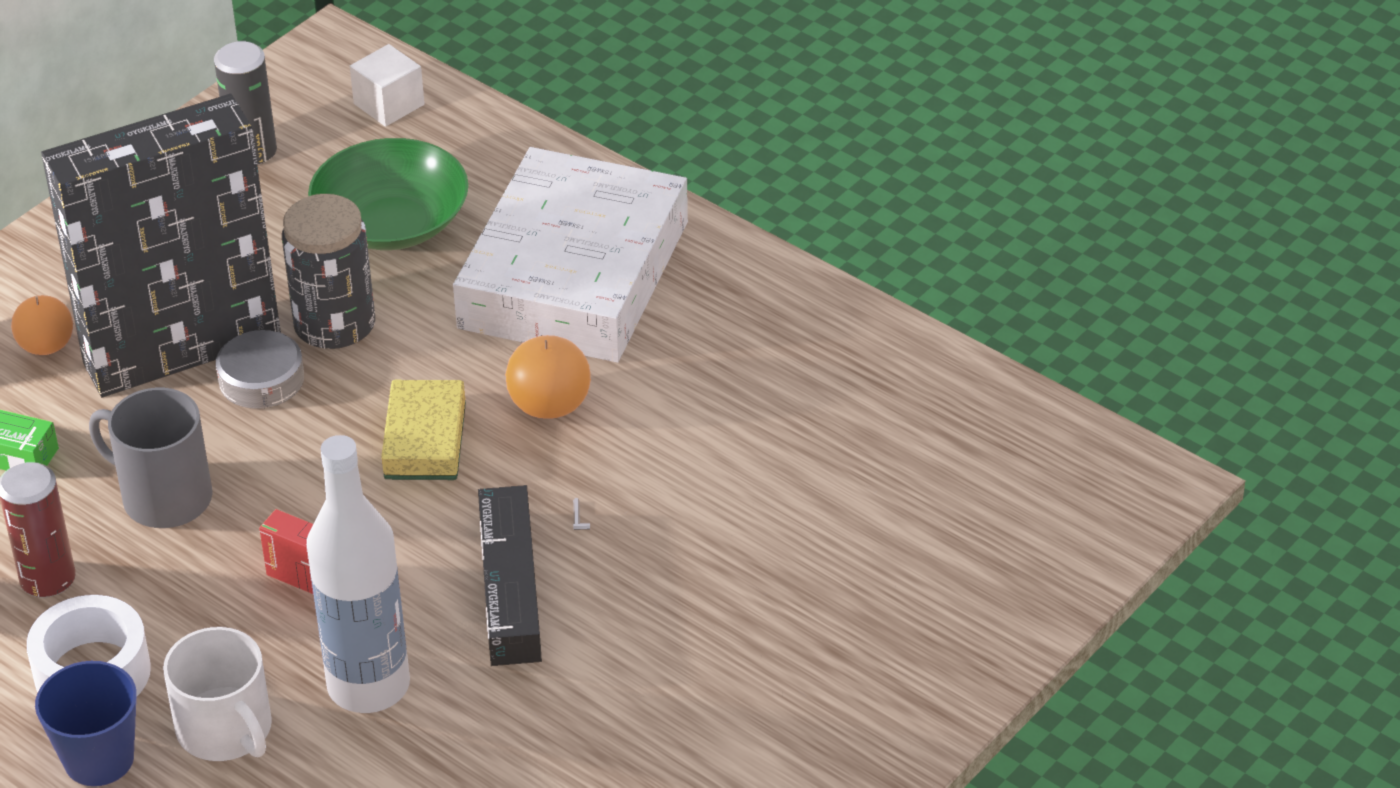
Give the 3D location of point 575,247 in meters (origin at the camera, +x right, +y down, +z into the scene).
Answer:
(-0.126, -0.149, 3.344)

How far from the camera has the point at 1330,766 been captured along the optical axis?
3998 mm

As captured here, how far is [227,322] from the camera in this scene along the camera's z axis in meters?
3.296

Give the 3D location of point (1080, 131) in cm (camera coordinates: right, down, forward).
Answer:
(56.3, -38.8, 487.4)

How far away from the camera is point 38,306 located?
129.91 inches

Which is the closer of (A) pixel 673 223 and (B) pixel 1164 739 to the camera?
(A) pixel 673 223

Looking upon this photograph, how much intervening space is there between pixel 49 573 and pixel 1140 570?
1019 millimetres

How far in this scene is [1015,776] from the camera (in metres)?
3.994

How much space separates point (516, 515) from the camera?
3103 mm

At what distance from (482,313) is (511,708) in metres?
0.501

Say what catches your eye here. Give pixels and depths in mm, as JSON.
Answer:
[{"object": "hex key", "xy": [577, 516], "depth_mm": 3149}, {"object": "mug", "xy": [157, 456], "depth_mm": 3087}]

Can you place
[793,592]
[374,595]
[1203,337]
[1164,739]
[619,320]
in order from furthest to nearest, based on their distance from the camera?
[1203,337], [1164,739], [619,320], [793,592], [374,595]

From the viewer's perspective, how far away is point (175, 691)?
2.897 meters

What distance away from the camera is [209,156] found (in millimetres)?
3151

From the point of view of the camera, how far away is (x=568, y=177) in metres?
3.424

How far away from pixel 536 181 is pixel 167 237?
421 mm

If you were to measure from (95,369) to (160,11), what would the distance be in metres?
0.690

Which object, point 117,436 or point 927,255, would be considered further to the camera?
point 927,255
